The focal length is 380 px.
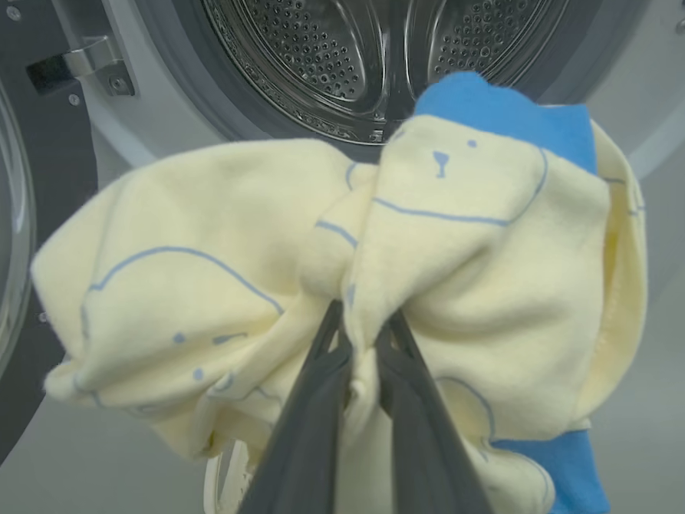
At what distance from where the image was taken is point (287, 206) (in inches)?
4.34

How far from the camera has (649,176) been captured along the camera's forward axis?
0.855ft

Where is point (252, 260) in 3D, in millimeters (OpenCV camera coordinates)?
(-26, 1, 114)

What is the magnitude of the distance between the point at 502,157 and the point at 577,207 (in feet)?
0.092

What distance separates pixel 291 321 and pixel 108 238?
5.5 cm

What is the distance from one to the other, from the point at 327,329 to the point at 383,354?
1.5 centimetres

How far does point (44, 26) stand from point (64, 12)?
1.9 cm

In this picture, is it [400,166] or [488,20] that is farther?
[488,20]

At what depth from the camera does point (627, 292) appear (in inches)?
4.32

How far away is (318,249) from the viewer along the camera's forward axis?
0.097 m

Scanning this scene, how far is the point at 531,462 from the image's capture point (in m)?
0.120

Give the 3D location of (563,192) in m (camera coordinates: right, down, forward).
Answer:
(0.064, -0.019, 0.105)

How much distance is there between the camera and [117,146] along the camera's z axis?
0.308 m

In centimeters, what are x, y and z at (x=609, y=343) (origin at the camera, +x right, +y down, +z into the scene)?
(8.1, 2.6, 11.0)

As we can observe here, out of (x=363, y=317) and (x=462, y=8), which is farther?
(x=462, y=8)

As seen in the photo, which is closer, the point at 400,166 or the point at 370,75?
the point at 400,166

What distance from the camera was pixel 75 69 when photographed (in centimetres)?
24.6

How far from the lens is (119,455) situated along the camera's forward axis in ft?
1.548

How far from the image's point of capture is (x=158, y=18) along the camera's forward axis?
9.75 inches

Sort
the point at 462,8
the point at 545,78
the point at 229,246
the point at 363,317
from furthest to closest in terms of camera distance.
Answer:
1. the point at 462,8
2. the point at 545,78
3. the point at 229,246
4. the point at 363,317

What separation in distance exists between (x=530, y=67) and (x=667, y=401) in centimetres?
49.8

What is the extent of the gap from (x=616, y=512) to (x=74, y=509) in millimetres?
605

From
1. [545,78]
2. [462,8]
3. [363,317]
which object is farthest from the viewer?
[462,8]
